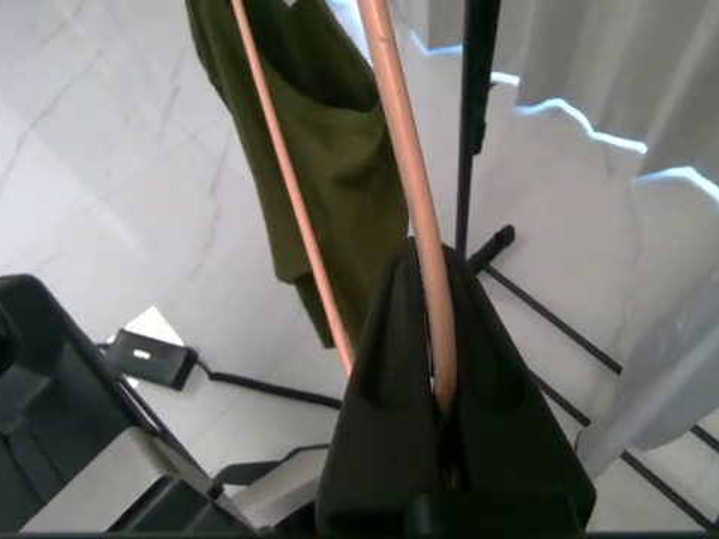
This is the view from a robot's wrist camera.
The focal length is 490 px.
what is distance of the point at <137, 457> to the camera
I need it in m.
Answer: 0.37 metres
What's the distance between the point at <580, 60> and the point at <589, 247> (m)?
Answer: 0.53 metres
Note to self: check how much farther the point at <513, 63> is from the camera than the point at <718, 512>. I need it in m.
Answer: 0.58 metres
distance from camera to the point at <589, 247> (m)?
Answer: 1.22 metres
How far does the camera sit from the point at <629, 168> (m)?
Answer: 1.31 metres
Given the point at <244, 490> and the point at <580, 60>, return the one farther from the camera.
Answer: the point at <580, 60>
